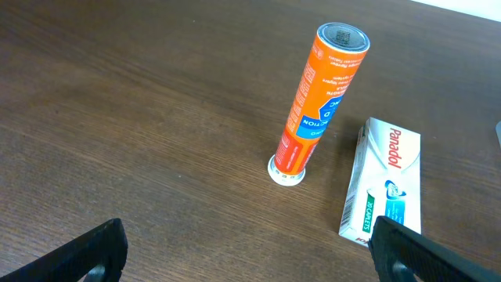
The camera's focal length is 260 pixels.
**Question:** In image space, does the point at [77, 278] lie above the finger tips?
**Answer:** No

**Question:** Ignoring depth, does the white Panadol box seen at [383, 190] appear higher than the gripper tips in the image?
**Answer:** Yes

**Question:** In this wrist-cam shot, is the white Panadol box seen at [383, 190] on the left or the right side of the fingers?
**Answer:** Right

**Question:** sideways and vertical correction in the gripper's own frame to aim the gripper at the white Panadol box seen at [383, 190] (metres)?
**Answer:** Right by 0.109 m, down by 0.054 m

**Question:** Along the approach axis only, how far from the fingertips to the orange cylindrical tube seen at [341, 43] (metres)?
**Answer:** ~0.068 m

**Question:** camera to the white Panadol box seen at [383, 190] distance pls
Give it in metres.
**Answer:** ~0.206 m

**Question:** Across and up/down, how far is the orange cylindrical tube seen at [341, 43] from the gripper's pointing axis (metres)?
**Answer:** Right by 0.047 m, up by 0.060 m

